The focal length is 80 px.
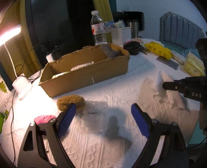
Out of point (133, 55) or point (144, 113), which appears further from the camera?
point (133, 55)

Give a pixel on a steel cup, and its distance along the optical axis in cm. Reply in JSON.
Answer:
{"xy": [133, 28], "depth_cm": 39.7}

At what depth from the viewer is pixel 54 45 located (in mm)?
622

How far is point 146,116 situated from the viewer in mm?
78

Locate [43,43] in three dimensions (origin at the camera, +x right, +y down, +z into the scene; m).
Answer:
(-0.555, -0.375, 0.512)

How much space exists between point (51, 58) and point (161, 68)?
45.6 centimetres

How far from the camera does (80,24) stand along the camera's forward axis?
709 millimetres

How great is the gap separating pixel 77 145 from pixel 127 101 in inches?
5.64

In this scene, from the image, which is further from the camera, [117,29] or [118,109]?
[117,29]

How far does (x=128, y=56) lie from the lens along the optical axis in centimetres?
19.5

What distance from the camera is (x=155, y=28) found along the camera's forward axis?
127.2 cm

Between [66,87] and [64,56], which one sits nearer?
[66,87]

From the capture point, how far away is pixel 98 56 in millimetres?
297

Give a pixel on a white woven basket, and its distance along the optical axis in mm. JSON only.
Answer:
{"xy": [121, 34], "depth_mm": 366}

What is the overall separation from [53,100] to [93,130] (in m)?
0.147

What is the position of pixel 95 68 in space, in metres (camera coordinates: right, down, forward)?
(-0.019, -0.036, 0.186)

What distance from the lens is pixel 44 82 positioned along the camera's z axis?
15.6 cm

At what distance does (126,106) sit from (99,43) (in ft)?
1.028

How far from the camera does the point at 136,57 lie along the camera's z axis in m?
0.311
